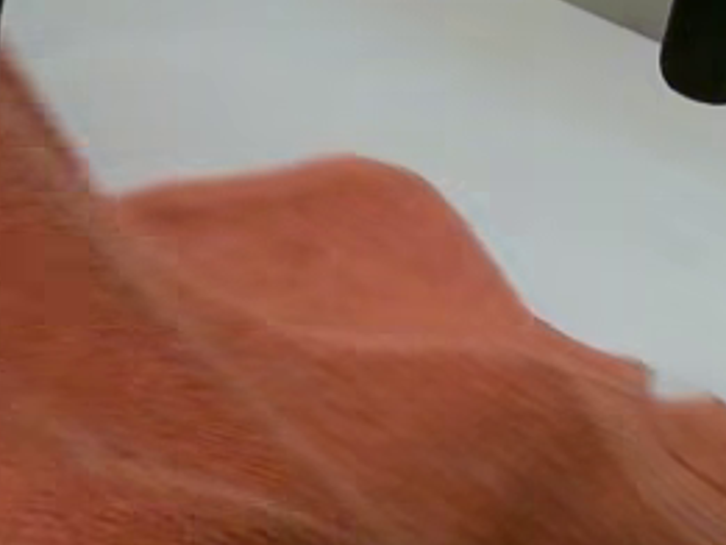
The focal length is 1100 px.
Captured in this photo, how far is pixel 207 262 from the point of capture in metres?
0.351

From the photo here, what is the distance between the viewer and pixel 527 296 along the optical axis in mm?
404

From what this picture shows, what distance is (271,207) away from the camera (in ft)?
1.221

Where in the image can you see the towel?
(388,449)

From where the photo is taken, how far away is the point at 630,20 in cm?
71.0

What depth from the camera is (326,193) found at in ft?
1.241
